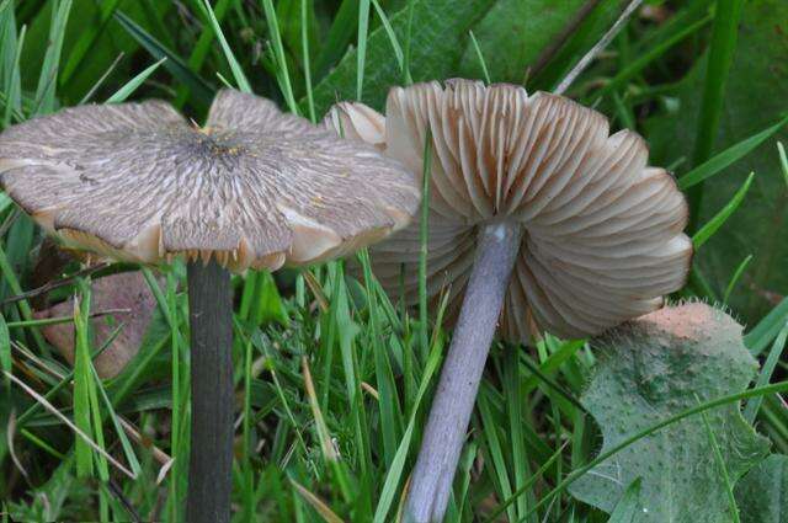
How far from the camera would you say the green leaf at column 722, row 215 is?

0.218 m

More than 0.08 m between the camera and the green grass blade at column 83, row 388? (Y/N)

Y

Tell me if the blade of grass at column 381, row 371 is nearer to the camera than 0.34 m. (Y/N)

Y

